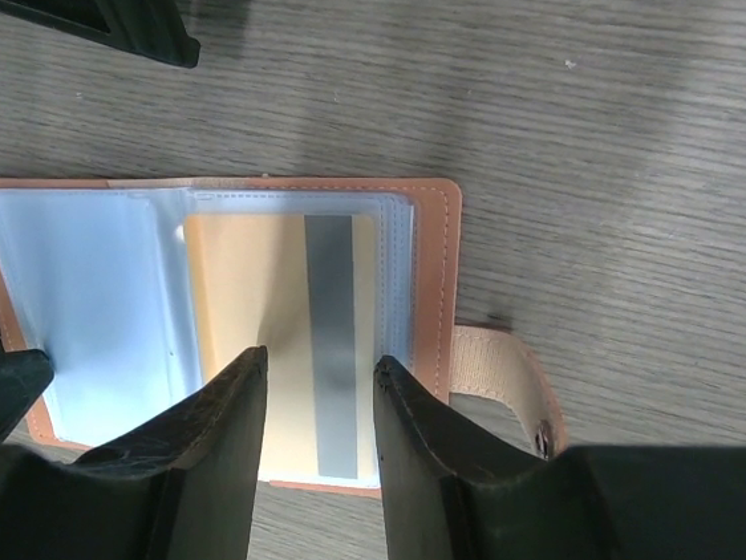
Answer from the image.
How far does the arm still need to advance before the fingertips are even with the wallet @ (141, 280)? Use mm. Return JSON. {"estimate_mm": 27}
For alignment with the wallet, what lateral step should the arm take? Use mm. Return JSON. Use signs: + is left. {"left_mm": 56}
